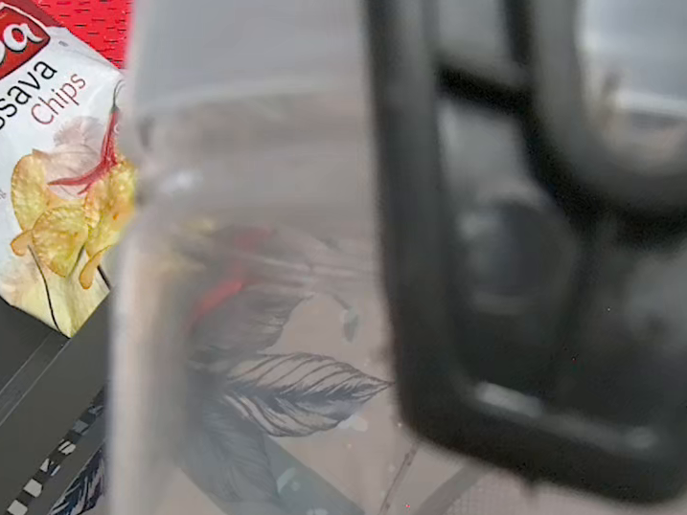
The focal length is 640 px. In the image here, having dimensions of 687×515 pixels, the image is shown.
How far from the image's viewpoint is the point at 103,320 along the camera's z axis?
0.41 metres

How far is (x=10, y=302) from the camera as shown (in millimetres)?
460

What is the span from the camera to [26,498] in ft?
1.23

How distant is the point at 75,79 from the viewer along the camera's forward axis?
1.591ft

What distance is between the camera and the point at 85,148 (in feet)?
1.55

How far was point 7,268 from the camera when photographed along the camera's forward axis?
0.46 meters
